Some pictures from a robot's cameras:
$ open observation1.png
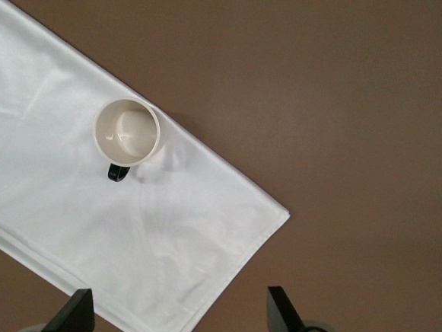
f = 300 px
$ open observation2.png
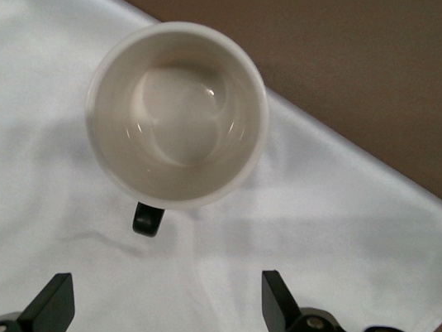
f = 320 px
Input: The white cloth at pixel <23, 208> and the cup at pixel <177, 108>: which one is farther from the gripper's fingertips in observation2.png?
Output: The white cloth
